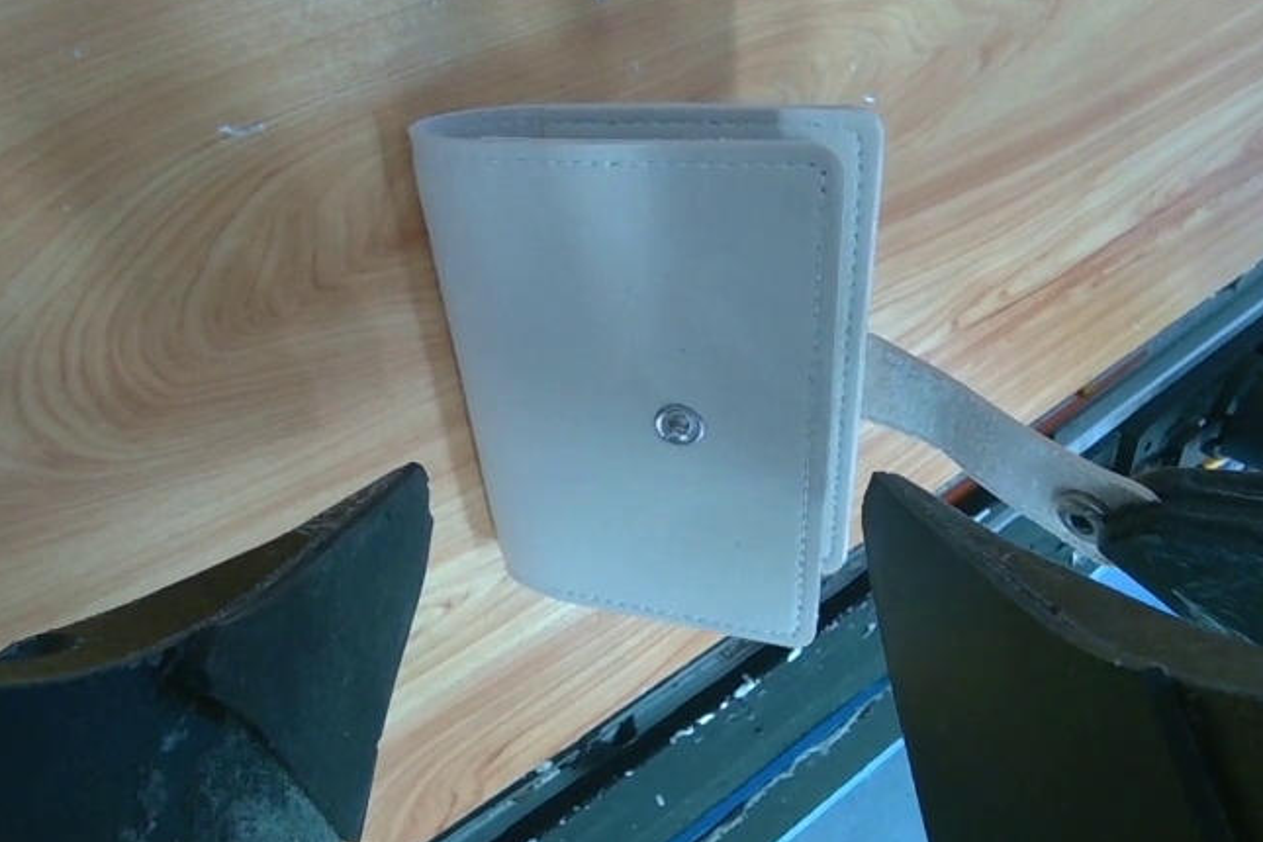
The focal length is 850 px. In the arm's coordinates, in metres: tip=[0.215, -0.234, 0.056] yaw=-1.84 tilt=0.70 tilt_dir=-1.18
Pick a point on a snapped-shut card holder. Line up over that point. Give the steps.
Snapped-shut card holder: pixel (653, 232)
Going straight down, the gripper lands at: (598, 445)
Gap right in the image ≈ 0.005 m
Gap up in the image ≈ 0.044 m
Image right, in the arm's axes = (cos(yaw), sin(yaw)) = (cos(-1.84), sin(-1.84)) = (-0.266, -0.964)
Image up, in the arm's axes = (-sin(yaw), cos(yaw)) = (0.964, -0.266)
Move = gap right × image right + gap up × image up = 0.005 × (-0.266, -0.964) + 0.044 × (0.964, -0.266) = (0.041, -0.017) m
New position = tip + move = (0.215, -0.234) + (0.041, -0.017) = (0.256, -0.251) m
Length of the move = √(0.041² + (-0.017)²) = 0.044 m
Lined up before moving (within 0.02 m)? 0.044 ≥ 0.02, so no
